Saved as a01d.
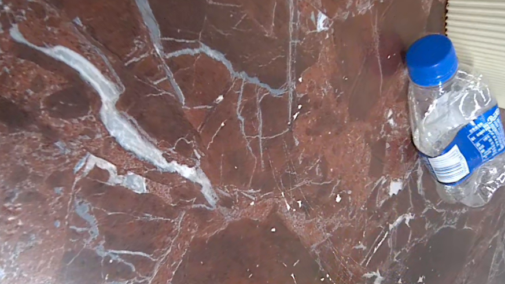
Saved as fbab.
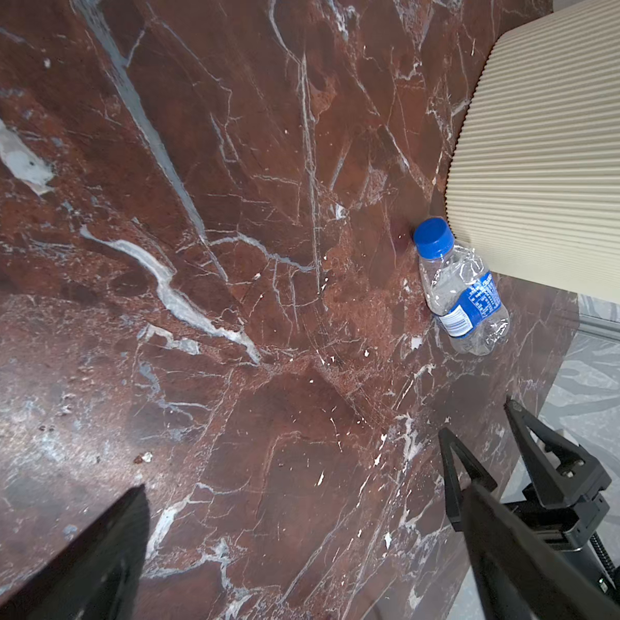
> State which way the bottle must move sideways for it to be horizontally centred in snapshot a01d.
left
